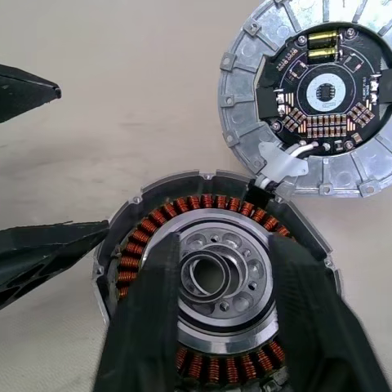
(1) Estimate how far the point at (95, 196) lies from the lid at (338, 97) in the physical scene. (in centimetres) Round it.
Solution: 12 centimetres
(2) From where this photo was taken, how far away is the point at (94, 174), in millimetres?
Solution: 171 millimetres
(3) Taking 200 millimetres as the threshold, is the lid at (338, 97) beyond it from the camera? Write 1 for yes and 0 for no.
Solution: 0
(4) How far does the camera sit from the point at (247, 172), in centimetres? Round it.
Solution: 18 centimetres
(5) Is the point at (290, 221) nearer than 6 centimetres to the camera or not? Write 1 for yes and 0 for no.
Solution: 0
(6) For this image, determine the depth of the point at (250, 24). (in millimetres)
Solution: 134 millimetres
